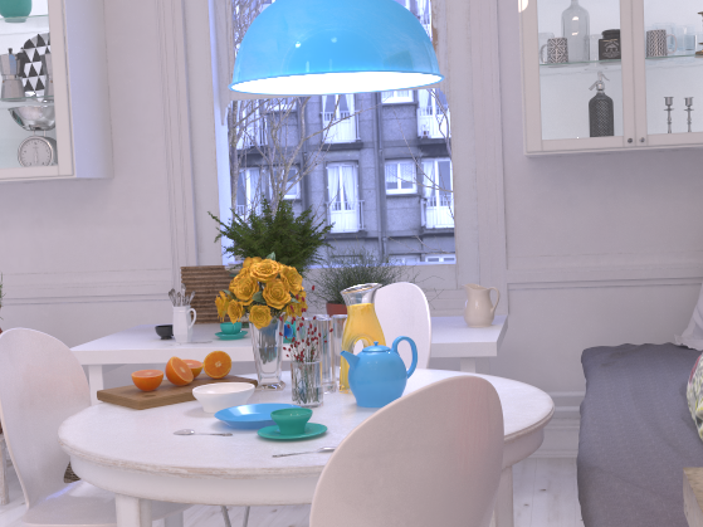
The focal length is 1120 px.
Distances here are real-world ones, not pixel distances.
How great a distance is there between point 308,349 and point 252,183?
18.7 feet

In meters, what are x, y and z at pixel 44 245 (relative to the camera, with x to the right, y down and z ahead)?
(-1.37, -0.08, 5.00)

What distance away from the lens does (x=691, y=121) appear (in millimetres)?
4063

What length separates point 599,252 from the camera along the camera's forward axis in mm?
4548

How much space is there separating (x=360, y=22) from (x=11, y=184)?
2.78 meters

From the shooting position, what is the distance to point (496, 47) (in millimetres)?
4549

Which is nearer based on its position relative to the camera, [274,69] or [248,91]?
[274,69]

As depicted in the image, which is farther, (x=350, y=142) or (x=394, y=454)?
(x=350, y=142)

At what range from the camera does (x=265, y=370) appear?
2860 millimetres

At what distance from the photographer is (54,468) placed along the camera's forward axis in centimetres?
272

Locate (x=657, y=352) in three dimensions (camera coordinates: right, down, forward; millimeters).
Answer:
(1130, 330, 4100)

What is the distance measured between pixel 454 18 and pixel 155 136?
1.38m

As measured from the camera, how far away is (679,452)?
2599mm

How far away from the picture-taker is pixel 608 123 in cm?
412

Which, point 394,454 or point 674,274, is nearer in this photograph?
point 394,454

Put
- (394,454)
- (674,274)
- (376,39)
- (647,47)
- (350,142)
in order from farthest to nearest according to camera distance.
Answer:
(350,142)
(674,274)
(647,47)
(376,39)
(394,454)

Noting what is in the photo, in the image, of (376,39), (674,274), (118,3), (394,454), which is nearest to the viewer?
(394,454)

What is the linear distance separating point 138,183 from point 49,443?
2.32m

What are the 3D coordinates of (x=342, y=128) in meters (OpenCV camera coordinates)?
(-0.06, -0.98, 8.10)

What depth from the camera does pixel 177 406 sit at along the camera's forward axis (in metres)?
2.70

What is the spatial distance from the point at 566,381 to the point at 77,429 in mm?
2600

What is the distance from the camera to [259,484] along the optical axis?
2.08 m

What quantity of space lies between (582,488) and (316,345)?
80 cm
